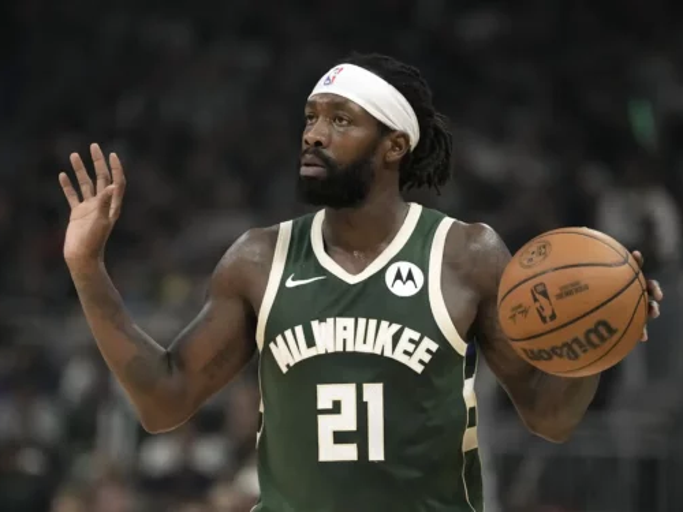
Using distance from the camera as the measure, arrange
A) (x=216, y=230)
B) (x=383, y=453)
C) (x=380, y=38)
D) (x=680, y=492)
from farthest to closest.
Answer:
(x=380, y=38) → (x=216, y=230) → (x=680, y=492) → (x=383, y=453)

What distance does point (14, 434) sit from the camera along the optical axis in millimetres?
21629

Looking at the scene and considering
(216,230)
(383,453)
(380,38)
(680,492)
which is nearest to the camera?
(383,453)

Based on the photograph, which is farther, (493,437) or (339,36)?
(339,36)

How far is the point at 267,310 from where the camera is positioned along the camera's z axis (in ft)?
30.8

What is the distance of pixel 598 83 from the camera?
3323 centimetres

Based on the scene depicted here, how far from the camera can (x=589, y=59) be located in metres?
34.2

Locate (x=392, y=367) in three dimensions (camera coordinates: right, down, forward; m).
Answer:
(0.15, 0.32, 9.09)

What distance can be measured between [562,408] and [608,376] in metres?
12.2

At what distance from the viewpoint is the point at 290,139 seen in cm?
3127

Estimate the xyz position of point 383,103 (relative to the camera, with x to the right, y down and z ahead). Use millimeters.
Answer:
(123, -453, 9499)

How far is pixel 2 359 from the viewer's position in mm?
22850

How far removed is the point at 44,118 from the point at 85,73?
1.28 m

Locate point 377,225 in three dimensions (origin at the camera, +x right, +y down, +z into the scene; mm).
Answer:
(108, -90, 9601)

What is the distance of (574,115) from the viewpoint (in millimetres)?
32575

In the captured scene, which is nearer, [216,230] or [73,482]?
[73,482]

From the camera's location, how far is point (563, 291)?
8.68 metres

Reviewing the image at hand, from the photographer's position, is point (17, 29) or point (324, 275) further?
point (17, 29)

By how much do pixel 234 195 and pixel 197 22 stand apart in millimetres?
7654

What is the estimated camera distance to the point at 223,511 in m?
18.7

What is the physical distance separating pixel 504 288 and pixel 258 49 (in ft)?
86.4

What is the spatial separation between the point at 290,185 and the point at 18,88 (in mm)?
6152

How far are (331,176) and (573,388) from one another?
3.06ft
